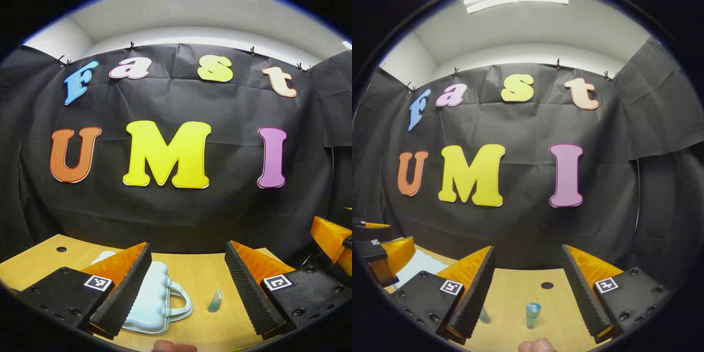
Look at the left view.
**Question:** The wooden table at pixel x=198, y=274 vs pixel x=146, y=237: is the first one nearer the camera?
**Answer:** yes

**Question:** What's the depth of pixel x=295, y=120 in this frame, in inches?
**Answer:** I'd say 19.7 in.

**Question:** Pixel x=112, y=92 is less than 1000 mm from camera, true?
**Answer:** yes

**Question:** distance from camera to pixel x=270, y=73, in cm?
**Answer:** The camera is 50.6 cm from pixel x=270, y=73.

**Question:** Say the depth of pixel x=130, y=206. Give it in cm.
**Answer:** Looks like 53.3 cm.

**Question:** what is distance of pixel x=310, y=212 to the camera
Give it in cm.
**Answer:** About 47.7 cm.

